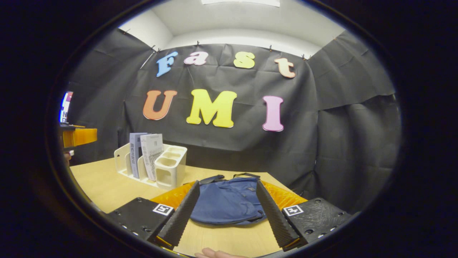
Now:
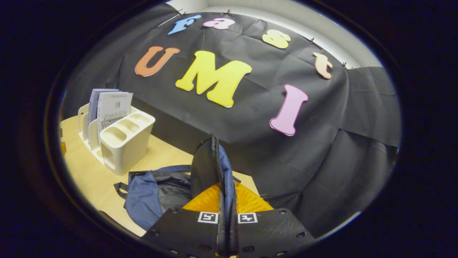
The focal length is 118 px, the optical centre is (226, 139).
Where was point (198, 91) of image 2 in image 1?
[206, 122]
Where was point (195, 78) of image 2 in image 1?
[200, 113]
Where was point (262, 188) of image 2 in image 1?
[280, 179]
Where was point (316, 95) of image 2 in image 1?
[289, 94]
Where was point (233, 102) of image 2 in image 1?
[233, 122]
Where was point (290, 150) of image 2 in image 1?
[287, 141]
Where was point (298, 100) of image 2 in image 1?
[277, 104]
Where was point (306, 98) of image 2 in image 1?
[281, 100]
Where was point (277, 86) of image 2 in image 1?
[258, 100]
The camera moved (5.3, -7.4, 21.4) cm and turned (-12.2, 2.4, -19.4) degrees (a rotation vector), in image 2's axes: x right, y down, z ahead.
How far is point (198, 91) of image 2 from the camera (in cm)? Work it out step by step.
In image 1: (206, 122)
Lens distortion: too large to triangulate
Estimated depth ≈ 57.5 cm
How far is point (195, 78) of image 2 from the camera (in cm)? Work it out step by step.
In image 1: (200, 113)
Lens distortion: too large to triangulate
Estimated depth ≈ 56.0 cm
